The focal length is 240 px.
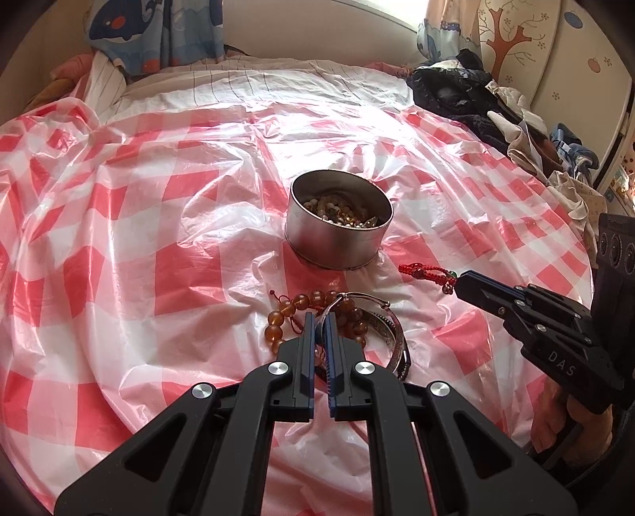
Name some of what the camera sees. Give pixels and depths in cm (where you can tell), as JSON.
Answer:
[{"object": "amber bead bracelet", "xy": [293, 305]}, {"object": "red cord bracelet", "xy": [424, 272]}, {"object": "wide dark bangle", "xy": [397, 341]}, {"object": "crinkled red-and-white checked plastic sheet", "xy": [158, 237], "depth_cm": 17.6}, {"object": "thin silver hoop", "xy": [363, 295]}, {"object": "round metal tin", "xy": [337, 237], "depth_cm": 19.8}]

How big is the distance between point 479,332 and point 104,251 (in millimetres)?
344

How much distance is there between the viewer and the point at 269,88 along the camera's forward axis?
1.912 feet

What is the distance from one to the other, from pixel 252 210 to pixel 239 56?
3.102ft

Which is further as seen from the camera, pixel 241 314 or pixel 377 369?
pixel 241 314

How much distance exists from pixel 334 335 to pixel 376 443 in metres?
0.05

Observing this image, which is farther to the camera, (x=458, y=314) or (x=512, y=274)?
(x=512, y=274)

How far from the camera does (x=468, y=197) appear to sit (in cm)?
31.5

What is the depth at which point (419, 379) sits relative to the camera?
0.15 m

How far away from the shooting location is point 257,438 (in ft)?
0.16

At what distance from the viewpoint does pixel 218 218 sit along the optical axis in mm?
204

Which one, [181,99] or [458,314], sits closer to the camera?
[458,314]

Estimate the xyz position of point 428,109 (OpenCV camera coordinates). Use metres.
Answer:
(0.405, -0.537, 0.694)

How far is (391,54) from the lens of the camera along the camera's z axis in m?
0.97

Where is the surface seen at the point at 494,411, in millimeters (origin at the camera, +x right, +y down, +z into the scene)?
(148, 127, 132)

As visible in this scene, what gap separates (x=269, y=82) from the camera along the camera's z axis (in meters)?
0.59

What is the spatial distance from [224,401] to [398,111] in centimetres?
78.6

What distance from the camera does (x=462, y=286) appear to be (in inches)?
5.81
